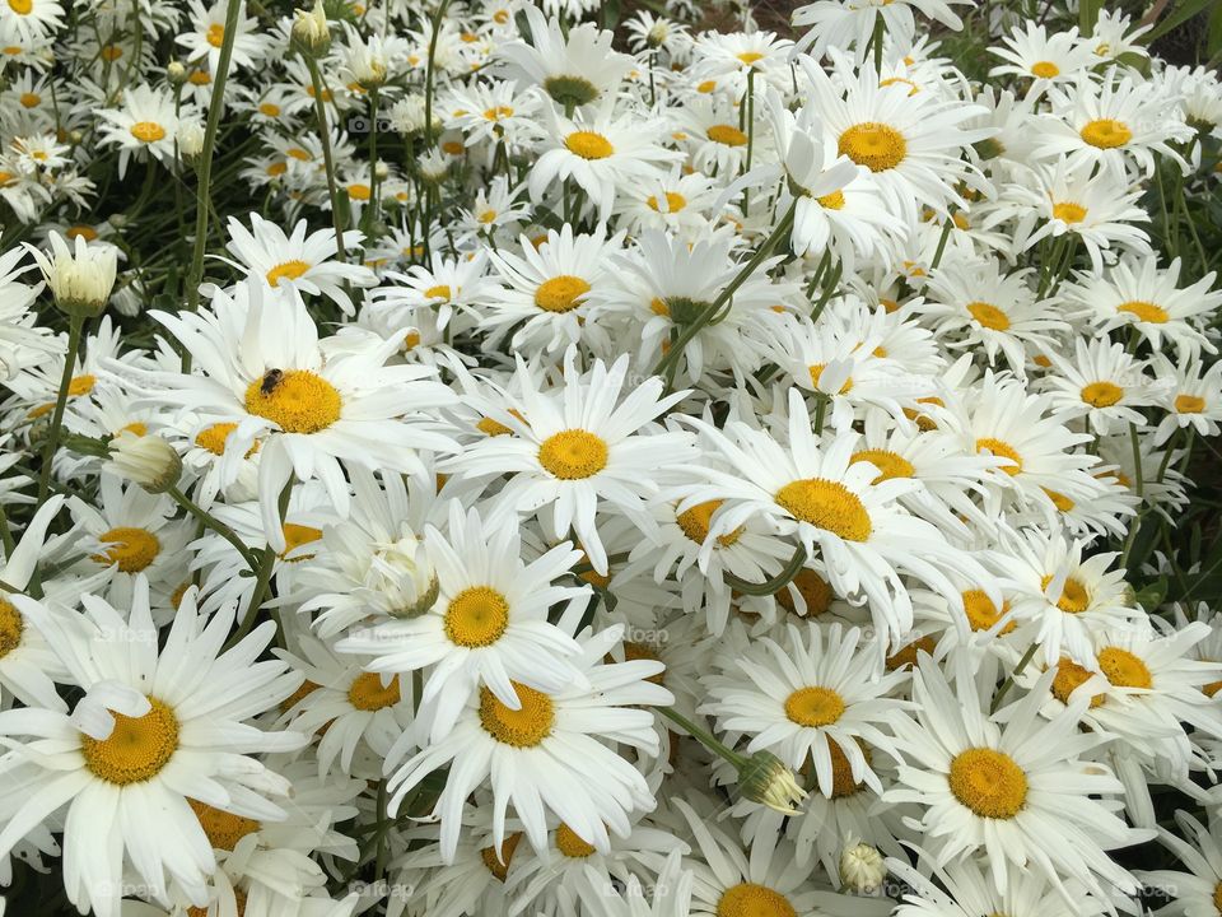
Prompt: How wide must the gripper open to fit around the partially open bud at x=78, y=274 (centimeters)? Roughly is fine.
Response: Close to 3 centimeters.

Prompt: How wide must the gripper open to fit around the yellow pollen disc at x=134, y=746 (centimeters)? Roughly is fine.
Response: Close to 2 centimeters.

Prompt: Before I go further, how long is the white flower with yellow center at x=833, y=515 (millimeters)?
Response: 82 millimeters or so.

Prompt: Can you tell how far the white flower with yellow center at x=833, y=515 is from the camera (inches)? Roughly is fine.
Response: The white flower with yellow center at x=833, y=515 sits about 15 inches away.

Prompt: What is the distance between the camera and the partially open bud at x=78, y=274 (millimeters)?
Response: 391 millimeters from the camera.

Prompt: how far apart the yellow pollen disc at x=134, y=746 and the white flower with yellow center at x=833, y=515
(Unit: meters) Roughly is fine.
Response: I get 0.18 meters.

